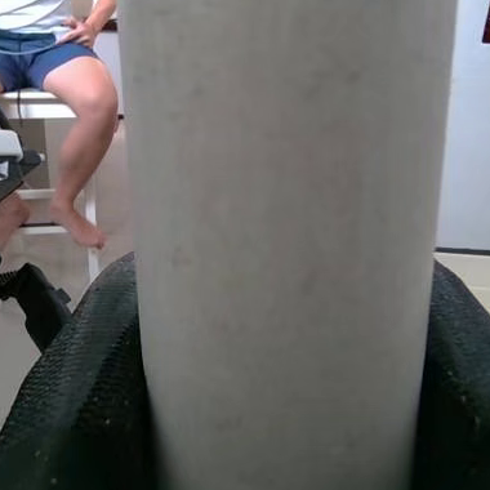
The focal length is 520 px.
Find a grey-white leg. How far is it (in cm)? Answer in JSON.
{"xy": [286, 210], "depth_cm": 5.3}
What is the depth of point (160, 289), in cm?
5.8
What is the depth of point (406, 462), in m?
0.063
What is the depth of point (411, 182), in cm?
5.5
